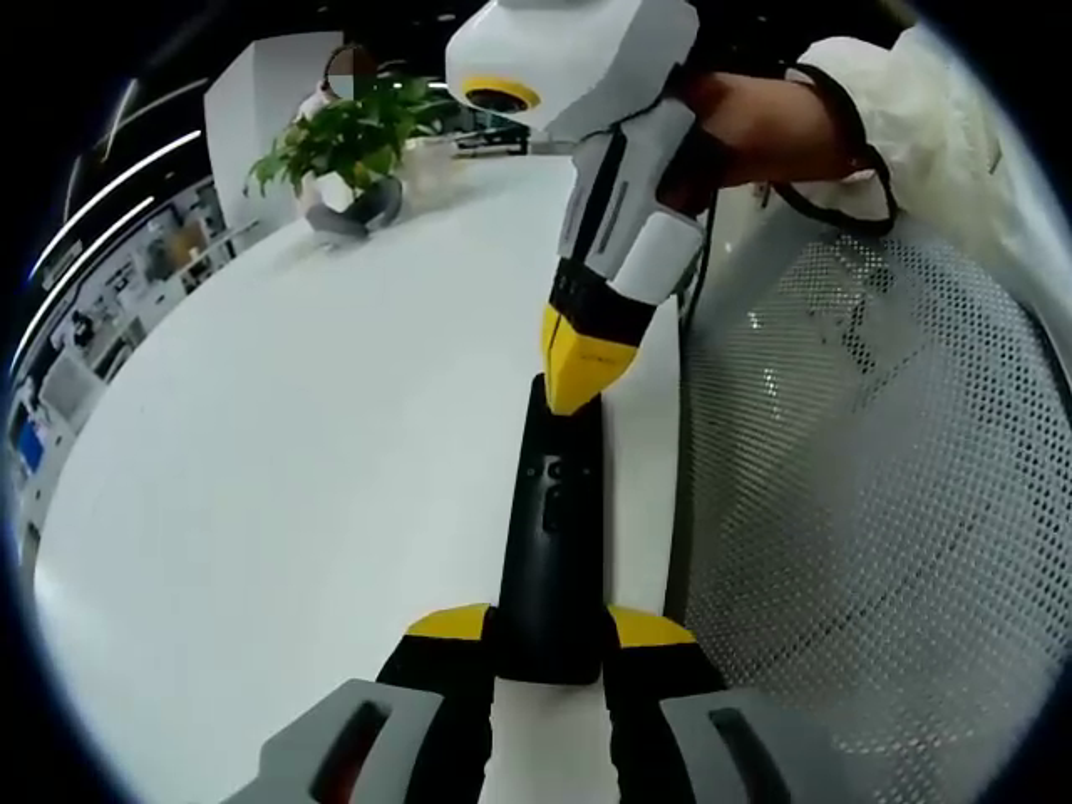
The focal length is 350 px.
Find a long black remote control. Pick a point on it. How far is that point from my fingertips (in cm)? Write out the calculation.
Where the fingertips would meet: pixel (548, 567), depth ~ 12.4 cm
Long black remote control: pixel (548, 620), depth ~ 11.1 cm
Ahead = object depth - fingertip depth = 11.1 - 12.4 = -1.3 cm
Right of the fingertips ~ 0.0 cm
Down from the fingertips ~ 1.6 cm
Straight-line distance = sqrt(ahead**2 + right**2 + down**2) = sqrt((-1.3)**2 + 0.0**2 + 1.6**2) = 2.1 cm
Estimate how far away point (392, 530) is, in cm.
14.7
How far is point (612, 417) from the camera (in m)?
0.189
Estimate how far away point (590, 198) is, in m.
0.117
